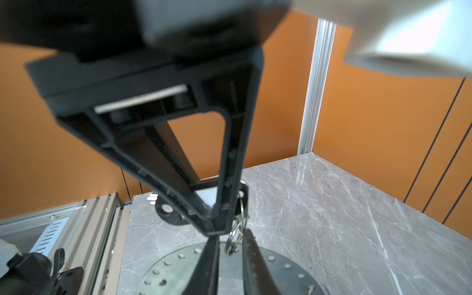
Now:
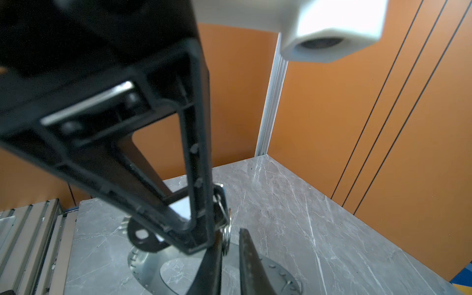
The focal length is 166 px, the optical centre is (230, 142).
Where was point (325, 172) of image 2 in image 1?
[392, 168]
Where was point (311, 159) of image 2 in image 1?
[371, 154]
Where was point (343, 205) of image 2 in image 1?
[424, 211]
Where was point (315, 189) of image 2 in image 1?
[379, 190]
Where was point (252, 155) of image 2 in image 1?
[295, 154]
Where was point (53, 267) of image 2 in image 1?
[112, 252]
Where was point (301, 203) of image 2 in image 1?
[362, 206]
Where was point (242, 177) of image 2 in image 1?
[285, 176]
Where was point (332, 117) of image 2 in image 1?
[399, 98]
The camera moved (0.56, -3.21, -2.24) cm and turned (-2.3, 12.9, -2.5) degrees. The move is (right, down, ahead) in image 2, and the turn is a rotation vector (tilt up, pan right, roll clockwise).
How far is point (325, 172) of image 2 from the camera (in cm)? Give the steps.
Same point in image 1: (392, 168)
Lens distortion: small
Without the rotation = (392, 168) rotated by (2.3, -12.9, 2.5) degrees = (330, 163)
Shift in y = 163 - 172 = -9 px, too small to triangulate
Estimated depth ≈ 58.6 cm
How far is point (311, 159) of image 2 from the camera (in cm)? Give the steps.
Same point in image 1: (371, 154)
Lens distortion: small
Without the rotation = (371, 154) rotated by (2.3, -12.9, 2.5) degrees = (316, 151)
Shift in y = 151 - 159 = -8 px, too small to triangulate
Estimated depth ≈ 62.4 cm
